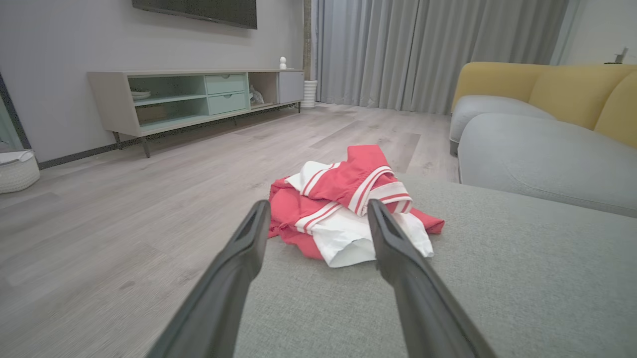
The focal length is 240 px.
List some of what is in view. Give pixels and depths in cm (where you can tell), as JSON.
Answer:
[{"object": "white basket", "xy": [17, 171]}, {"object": "low cabinet", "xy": [199, 97], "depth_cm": 181.3}]

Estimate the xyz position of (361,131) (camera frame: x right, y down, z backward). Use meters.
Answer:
(0.416, -0.572, -2.370)

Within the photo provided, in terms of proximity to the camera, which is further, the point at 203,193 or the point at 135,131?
the point at 135,131

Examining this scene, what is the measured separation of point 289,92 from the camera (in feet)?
9.10

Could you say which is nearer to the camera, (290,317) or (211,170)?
(290,317)

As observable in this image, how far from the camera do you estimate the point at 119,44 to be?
1558 mm

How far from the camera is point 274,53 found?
2917 mm

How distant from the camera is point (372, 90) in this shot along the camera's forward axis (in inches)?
145.37

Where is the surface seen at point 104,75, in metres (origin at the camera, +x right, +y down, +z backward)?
(-1.265, -0.674, -1.369)

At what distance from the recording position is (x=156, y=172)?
1.39 metres

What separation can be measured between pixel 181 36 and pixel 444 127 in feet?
8.78

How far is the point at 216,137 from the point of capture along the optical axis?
2.03m

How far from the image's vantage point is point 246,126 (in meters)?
2.40

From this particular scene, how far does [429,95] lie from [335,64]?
4.922ft

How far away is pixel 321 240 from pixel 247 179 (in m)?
1.15

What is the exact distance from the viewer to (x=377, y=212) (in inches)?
3.93

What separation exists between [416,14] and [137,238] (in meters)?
3.83

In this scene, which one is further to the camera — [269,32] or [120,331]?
[269,32]
